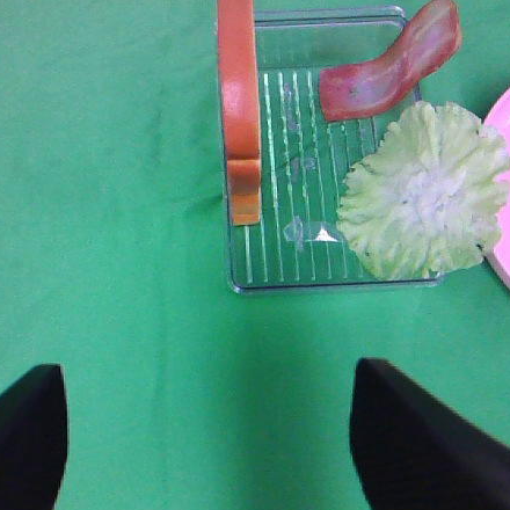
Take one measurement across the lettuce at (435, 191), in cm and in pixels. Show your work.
True size ~ 11.5 cm
Edges: (366, 270), (492, 128)
Apparent size = sqrt((492 - 366)**2 + (270 - 128)**2) = 190 px
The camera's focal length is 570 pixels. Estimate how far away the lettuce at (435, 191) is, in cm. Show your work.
Depth = focal length * true size / apparent size = 570 * 11.5 / 190 = 34.5 cm
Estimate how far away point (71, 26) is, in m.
0.448
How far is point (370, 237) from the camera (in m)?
0.385
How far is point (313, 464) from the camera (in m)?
0.369
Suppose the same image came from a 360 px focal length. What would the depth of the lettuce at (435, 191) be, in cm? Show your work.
Depth = focal length * true size / apparent size = 360 * 11.5 / 190 = 21.8 cm
